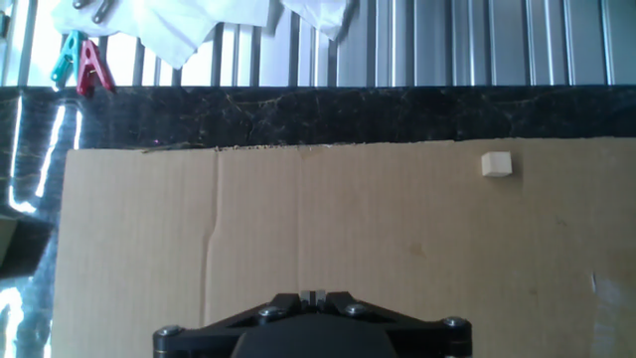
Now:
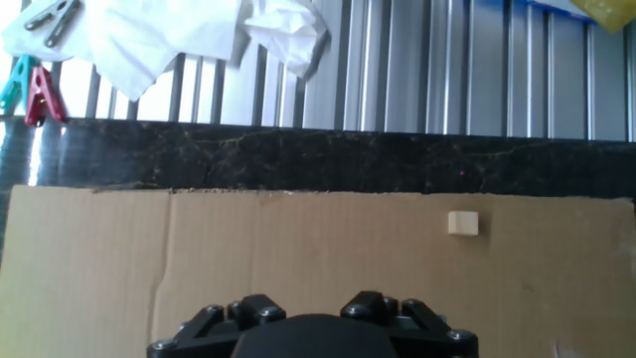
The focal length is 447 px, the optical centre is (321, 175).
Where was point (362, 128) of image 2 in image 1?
[393, 84]
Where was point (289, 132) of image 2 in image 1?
[324, 91]
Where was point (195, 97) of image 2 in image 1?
[234, 63]
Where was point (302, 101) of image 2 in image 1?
[335, 62]
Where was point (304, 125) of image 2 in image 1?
[338, 84]
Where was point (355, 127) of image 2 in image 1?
[386, 84]
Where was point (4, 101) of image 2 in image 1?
[56, 74]
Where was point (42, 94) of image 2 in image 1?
[92, 65]
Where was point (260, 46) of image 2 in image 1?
[293, 13]
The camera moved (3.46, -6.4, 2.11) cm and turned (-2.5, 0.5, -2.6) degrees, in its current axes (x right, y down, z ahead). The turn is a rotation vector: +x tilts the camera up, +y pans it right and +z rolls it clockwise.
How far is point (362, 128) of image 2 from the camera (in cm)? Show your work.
Match in image 1: (393, 84)
Lens distortion: small
Without the rotation = (393, 84) rotated by (2.5, -0.5, 2.6) degrees = (394, 67)
Disparity in y = 67 - 128 = -61 px
Pixels from centre = 67 - 175 = -108 px
Depth = (focal length × move down - pixels from centre × move ahead) / disparity = (447 × (-6.4) - (-108) × 2.11) / (-61) = (-2860.8 - (-227.88)) / (-61) = -2632.92 / (-61) = 43.2 cm
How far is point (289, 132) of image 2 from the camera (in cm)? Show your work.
Match in image 1: (324, 91)
Lens distortion: small
Without the rotation = (324, 91) rotated by (2.5, -0.5, 2.6) degrees = (324, 71)
Disparity in y = 71 - 132 = -61 px
Pixels from centre = 71 - 175 = -104 px
Depth = (focal length × move down - pixels from centre × move ahead) / disparity = (447 × (-6.4) - (-104) × 2.11) / (-61) = (-2860.8 - (-219.44)) / (-61) = -2641.36 / (-61) = 43.3 cm
